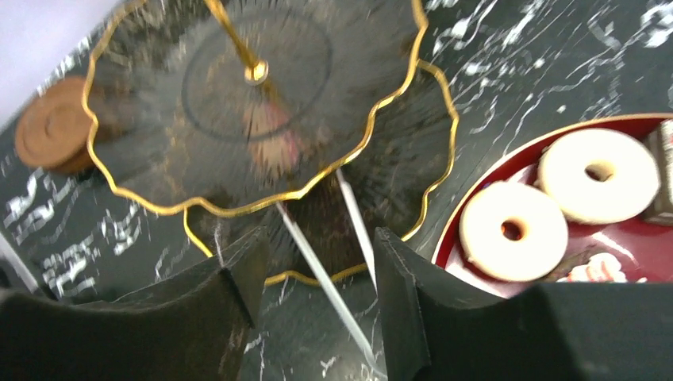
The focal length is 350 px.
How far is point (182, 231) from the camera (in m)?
0.332
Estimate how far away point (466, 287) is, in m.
0.080
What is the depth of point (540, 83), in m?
0.296
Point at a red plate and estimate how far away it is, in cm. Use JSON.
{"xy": [636, 241], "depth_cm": 23.9}
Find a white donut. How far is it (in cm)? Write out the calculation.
Pixel: (517, 261)
Opposite edges: (499, 279), (527, 186)
Size in the image = √((527 - 499)² + (279 - 186)²) = 97 px
Real size ≈ 6.8 cm
Depth = focal length · real size / size in the image = 350 · 6.8 / 97 = 24.5 cm
